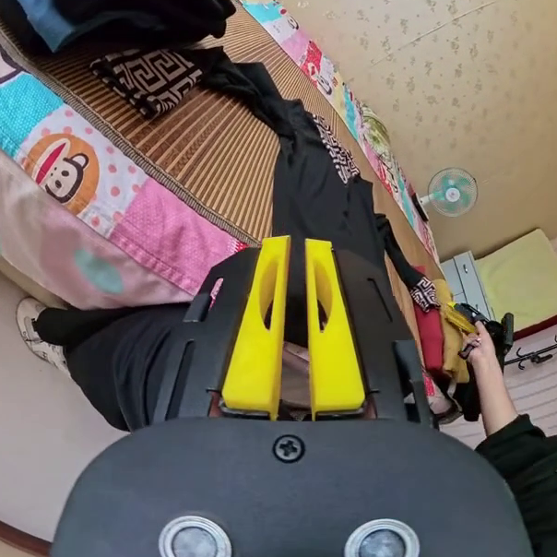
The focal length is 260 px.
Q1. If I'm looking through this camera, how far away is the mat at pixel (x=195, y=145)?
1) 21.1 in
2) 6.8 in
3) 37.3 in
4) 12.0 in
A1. 4

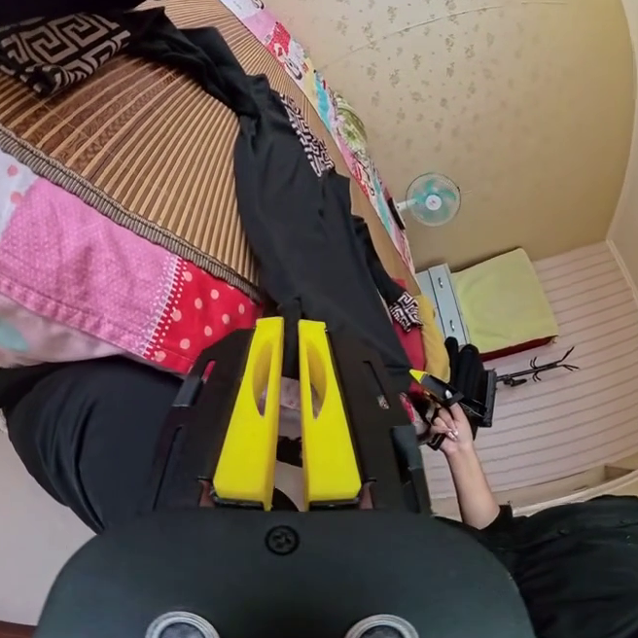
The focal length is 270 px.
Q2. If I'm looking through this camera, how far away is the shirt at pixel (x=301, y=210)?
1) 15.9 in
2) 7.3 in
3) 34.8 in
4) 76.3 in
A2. 1

